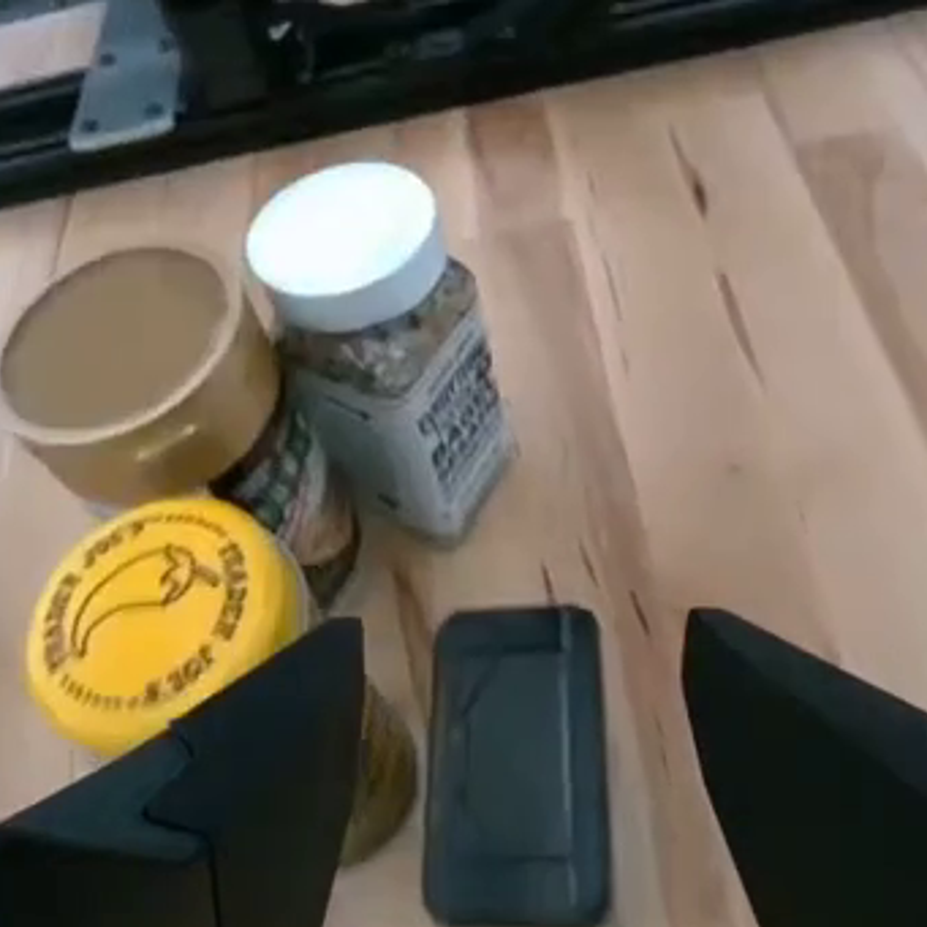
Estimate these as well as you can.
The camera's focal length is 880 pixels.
side offset from the fingertips to the white-lidded jar at x=371, y=311 - 1.1 inches to the left
side offset from the fingertips to the yellow-lidded jar at x=167, y=626 - 2.3 inches to the left
side offset from the fingertips to the tan-lidded jar at x=137, y=368 - 3.1 inches to the left
gripper tip distance to the black square tin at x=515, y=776 - 2.0 inches
remaining stroke from fingertips to the white-lidded jar at x=371, y=311 - 4.0 inches
